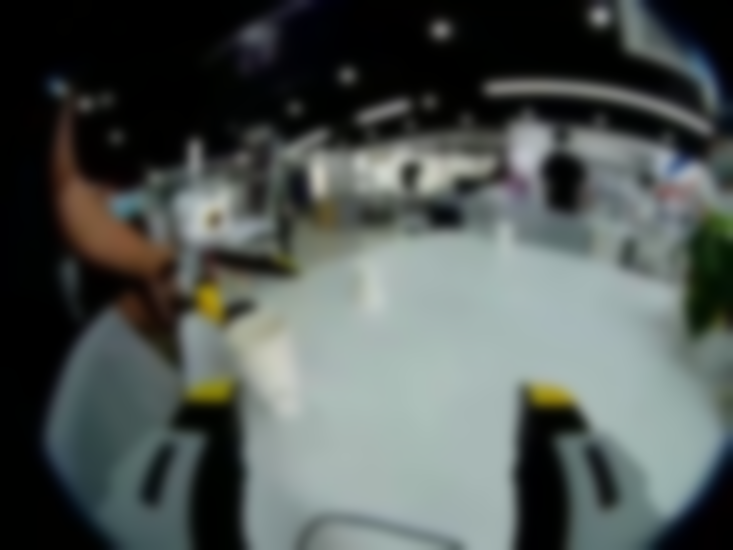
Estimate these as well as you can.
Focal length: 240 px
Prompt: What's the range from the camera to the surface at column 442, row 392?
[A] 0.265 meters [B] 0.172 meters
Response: A

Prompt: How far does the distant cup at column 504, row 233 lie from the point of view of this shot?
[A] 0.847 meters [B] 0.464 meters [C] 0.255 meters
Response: A

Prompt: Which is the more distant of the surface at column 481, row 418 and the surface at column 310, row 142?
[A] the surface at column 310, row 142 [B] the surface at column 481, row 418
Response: A

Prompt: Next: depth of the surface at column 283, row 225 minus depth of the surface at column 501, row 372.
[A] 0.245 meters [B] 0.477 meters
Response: B

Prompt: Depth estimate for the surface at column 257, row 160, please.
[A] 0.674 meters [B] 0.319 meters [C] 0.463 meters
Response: A

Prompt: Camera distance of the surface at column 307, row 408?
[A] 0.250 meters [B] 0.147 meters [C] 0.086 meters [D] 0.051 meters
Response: A

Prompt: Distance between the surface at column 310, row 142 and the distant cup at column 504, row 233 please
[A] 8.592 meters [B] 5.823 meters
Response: B

